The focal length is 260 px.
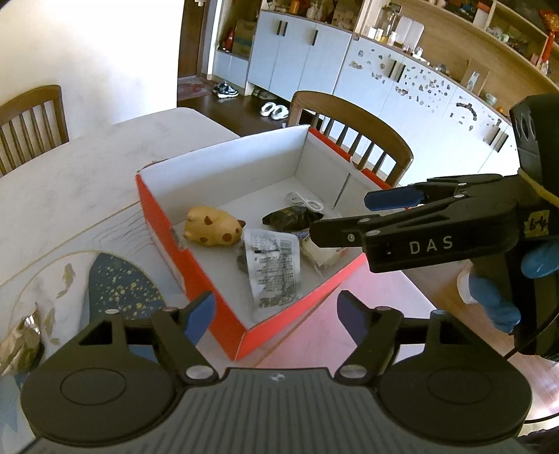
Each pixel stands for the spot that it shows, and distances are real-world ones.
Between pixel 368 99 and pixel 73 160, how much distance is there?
184.9 centimetres

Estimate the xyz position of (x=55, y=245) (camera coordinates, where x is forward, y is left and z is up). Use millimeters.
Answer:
(280, 323, -19)

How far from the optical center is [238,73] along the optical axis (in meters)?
2.384

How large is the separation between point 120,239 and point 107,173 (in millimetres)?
161

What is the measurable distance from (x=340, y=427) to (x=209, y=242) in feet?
0.980

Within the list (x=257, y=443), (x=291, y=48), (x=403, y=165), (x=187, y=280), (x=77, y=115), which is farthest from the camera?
(x=291, y=48)

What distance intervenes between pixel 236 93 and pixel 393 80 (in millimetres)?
1617

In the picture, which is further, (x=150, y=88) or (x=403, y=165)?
(x=150, y=88)

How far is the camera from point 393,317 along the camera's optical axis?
87 millimetres

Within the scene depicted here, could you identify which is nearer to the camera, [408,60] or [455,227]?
[455,227]

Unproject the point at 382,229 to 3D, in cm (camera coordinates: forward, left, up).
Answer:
(12.3, -5.2, 0.2)

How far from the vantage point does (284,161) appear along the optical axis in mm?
422

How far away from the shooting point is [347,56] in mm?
1563

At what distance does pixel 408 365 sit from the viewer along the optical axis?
5.7 cm

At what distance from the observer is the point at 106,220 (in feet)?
1.087

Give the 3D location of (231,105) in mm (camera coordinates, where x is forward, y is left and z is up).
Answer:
(2322, 440, 1240)

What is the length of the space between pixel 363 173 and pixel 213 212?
0.215 metres

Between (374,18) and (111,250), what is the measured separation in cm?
217.6

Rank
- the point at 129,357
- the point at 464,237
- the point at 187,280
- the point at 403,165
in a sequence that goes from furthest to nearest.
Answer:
the point at 403,165 → the point at 187,280 → the point at 464,237 → the point at 129,357

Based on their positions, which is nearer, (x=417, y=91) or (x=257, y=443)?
(x=257, y=443)

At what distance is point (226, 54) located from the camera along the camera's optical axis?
7.650ft

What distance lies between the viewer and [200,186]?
335mm

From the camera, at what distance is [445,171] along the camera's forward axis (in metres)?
1.511
